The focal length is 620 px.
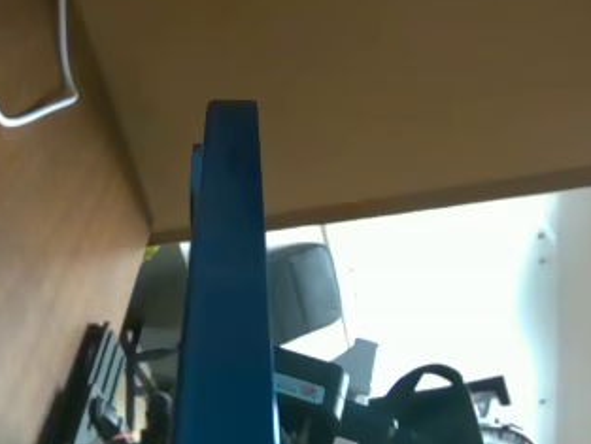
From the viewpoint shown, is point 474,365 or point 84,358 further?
point 474,365

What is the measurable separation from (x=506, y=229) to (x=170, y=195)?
248.1 cm

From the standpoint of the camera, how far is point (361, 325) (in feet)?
10.993

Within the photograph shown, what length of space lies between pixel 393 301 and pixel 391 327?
0.164m

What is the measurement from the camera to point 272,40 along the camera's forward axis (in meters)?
0.852

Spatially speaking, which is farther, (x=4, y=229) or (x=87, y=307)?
(x=87, y=307)

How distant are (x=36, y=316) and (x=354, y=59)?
541 millimetres

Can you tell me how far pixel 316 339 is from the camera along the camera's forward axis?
328.7 cm

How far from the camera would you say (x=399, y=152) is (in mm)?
917

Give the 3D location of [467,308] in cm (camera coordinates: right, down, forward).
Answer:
(89.4, 46.0, 331.1)

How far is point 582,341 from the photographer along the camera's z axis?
3.352m

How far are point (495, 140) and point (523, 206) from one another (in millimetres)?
2323

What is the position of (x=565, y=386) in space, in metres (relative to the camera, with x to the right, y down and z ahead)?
(1.472, 0.906, 3.478)

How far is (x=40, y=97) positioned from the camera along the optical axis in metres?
0.663

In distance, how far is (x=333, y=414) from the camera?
21.5cm

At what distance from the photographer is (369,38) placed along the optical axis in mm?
848

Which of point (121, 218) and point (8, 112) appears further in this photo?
point (121, 218)

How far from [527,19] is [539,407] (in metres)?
3.162

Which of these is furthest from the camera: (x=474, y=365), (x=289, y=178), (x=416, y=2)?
(x=474, y=365)

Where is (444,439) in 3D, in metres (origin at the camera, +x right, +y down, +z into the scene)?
(0.070, 0.103, 0.293)

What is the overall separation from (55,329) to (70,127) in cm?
26.9

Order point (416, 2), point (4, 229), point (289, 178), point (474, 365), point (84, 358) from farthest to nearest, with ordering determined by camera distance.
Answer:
1. point (474, 365)
2. point (289, 178)
3. point (416, 2)
4. point (84, 358)
5. point (4, 229)

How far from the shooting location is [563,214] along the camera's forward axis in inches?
121.29
